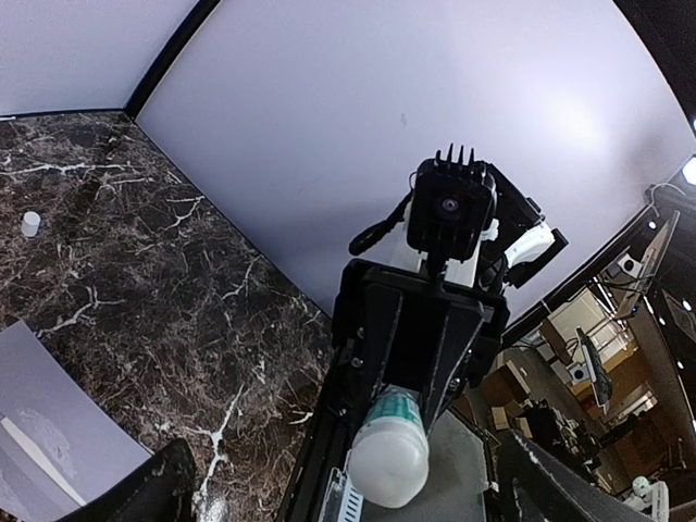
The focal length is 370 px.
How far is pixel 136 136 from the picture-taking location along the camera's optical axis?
2.265 feet

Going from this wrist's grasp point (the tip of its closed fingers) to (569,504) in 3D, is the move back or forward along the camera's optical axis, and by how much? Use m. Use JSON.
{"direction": "back", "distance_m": 0.038}

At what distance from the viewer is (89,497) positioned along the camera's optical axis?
9.30 inches

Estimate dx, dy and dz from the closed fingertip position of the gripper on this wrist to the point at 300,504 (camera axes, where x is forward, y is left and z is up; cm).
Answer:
(31.2, 5.1, -25.2)

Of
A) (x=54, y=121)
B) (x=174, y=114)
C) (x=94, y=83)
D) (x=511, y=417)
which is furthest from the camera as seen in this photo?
(x=511, y=417)

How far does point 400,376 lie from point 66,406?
32.0cm

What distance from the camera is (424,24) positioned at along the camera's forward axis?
0.617 m

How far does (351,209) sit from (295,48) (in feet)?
1.188

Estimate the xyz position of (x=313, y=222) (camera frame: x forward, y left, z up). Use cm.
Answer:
(79.7, 5.4, 8.6)

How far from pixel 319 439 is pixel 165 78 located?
833 mm

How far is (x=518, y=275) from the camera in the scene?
1.697 feet

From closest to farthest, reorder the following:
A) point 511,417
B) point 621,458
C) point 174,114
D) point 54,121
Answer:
point 54,121, point 174,114, point 511,417, point 621,458

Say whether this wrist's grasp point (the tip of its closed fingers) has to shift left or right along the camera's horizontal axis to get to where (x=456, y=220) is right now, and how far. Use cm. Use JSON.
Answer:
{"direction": "right", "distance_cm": 5.2}

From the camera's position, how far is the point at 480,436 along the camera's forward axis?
91.7 cm

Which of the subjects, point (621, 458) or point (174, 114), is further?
point (621, 458)

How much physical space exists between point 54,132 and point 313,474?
2.279 ft

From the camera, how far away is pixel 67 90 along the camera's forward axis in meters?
0.539

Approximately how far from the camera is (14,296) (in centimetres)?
30.0

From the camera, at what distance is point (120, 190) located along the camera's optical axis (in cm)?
54.8

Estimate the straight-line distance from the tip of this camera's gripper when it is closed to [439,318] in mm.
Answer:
115

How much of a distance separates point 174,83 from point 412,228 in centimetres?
81.6

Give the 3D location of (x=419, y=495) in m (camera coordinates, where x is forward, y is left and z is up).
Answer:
(0.569, -0.144, -0.416)

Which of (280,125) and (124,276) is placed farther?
(280,125)

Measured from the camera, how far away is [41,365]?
28.2 cm

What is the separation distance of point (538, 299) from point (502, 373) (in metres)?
3.098

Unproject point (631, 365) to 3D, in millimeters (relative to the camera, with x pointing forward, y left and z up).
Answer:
(4176, -4301, -1519)

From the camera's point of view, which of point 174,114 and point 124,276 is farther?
point 174,114
